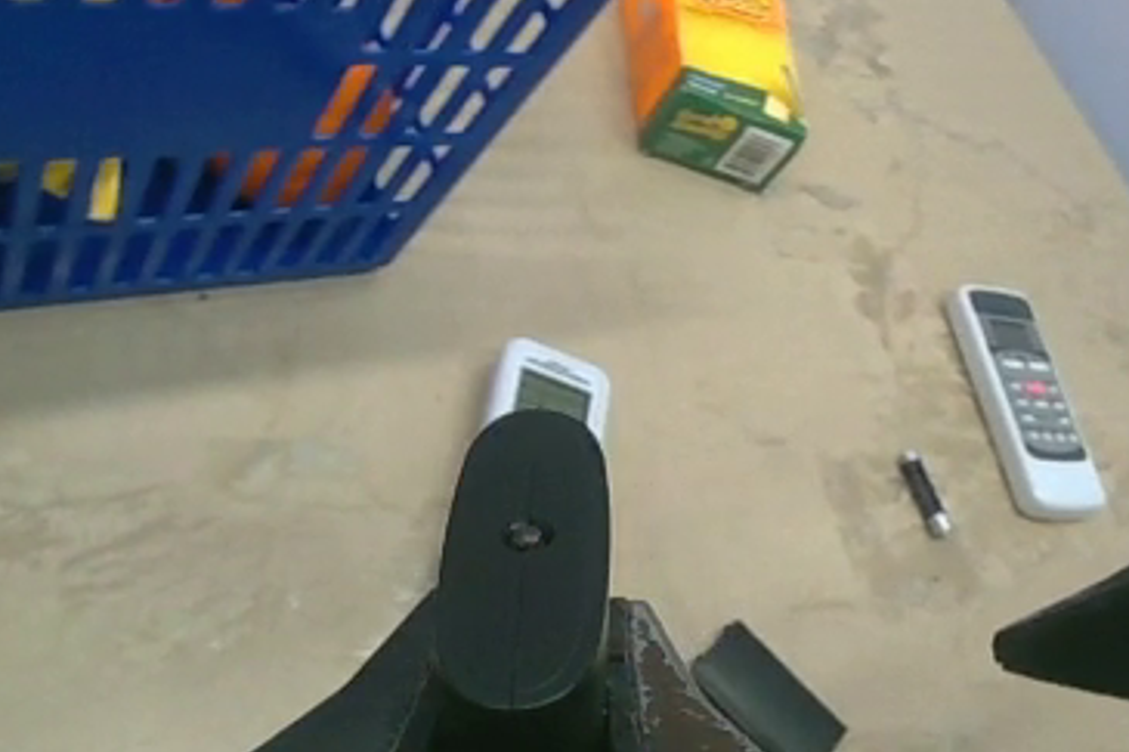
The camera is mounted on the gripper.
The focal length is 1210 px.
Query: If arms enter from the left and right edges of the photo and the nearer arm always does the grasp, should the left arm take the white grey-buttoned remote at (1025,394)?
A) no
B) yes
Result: A) no
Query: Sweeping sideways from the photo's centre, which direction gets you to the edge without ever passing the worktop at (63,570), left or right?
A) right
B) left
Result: A) right
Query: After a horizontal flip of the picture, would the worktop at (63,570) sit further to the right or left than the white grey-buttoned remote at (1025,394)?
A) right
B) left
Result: A) right
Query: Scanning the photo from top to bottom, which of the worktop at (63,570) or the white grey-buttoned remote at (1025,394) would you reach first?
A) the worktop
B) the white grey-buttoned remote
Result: B) the white grey-buttoned remote
